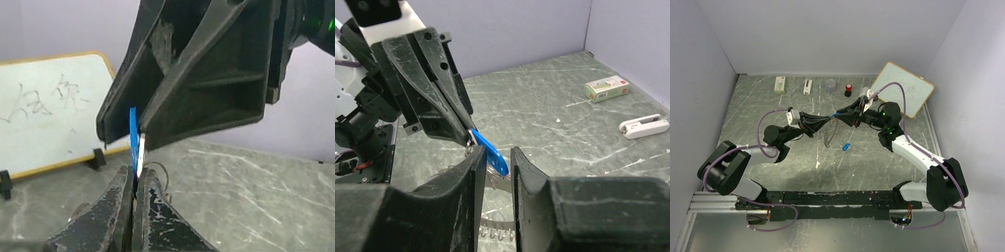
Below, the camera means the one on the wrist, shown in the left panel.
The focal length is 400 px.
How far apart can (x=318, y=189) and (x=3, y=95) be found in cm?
52.2

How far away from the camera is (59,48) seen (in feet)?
2.74

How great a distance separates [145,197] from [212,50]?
9.6 centimetres

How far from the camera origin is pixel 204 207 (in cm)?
57.2

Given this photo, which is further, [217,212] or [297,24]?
[217,212]

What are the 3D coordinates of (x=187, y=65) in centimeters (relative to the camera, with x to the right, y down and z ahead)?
(0.8, -2.6, 17.3)

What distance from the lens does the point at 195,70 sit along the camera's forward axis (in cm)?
17.8

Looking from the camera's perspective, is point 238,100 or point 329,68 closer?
point 238,100

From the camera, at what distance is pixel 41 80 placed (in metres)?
0.68

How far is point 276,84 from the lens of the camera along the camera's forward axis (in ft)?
0.72

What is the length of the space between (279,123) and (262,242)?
0.30 metres

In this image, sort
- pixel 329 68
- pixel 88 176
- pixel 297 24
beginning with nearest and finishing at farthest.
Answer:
1. pixel 297 24
2. pixel 88 176
3. pixel 329 68

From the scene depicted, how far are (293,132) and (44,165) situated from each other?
1.490ft

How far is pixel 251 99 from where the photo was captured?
207mm

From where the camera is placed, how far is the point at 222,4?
0.18 m

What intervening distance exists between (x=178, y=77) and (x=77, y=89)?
0.55m

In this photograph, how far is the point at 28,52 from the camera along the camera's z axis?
862 mm

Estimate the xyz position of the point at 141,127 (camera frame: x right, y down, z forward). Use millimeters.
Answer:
(-11, 1, 163)

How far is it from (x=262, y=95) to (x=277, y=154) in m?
0.60

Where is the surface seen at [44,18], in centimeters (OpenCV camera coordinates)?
(-25.5, -22.1, 81.5)

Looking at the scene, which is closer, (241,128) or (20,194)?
(20,194)

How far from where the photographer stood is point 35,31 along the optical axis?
0.83m

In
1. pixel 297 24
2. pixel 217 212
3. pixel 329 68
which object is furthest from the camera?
pixel 329 68
